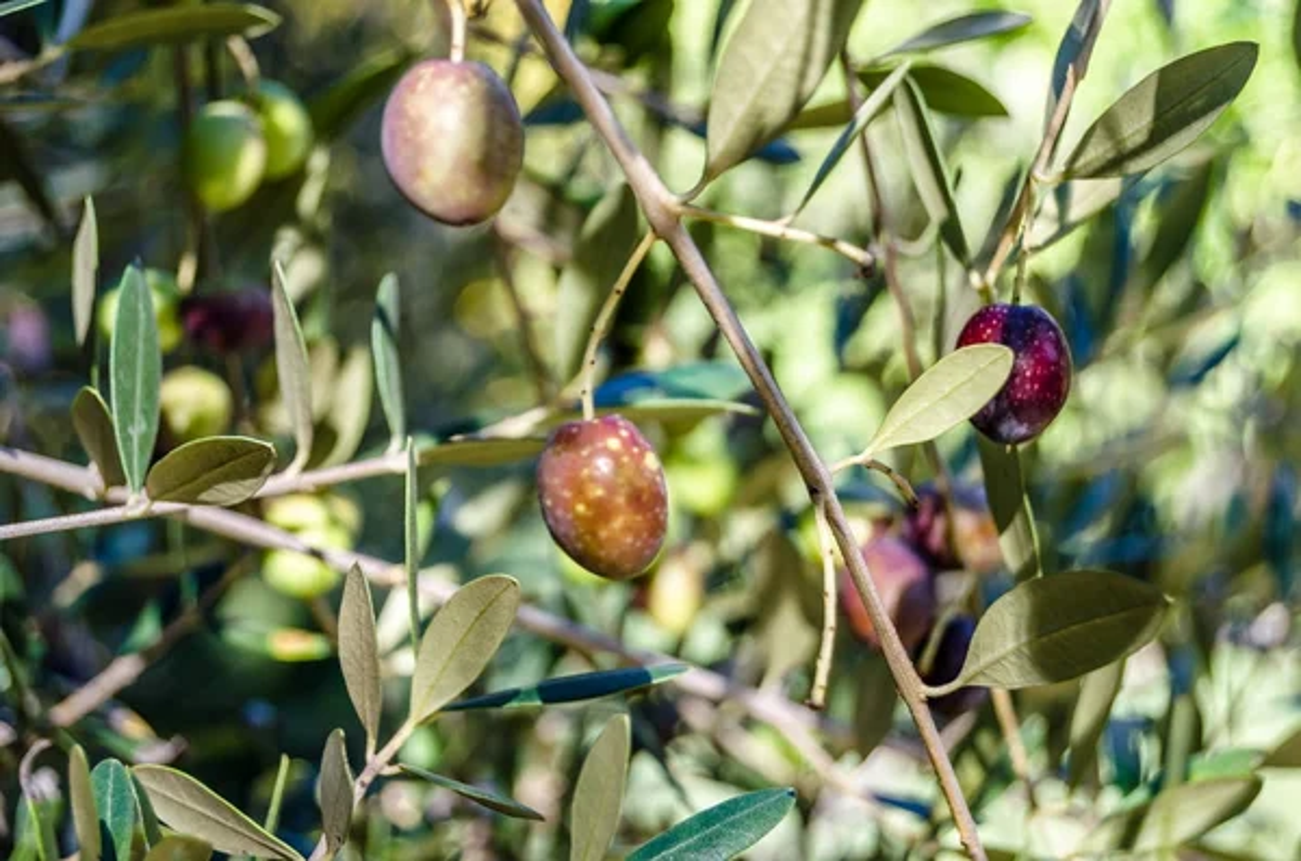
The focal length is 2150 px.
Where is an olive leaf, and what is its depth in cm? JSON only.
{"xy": [1059, 630], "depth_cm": 28.4}
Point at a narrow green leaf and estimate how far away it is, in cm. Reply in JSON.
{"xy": [575, 688], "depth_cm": 29.9}
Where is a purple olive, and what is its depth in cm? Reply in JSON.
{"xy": [603, 495], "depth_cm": 30.4}
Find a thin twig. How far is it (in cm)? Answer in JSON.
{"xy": [783, 233], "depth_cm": 27.9}
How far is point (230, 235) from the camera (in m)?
0.446
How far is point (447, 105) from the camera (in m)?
0.319
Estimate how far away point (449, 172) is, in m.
0.318
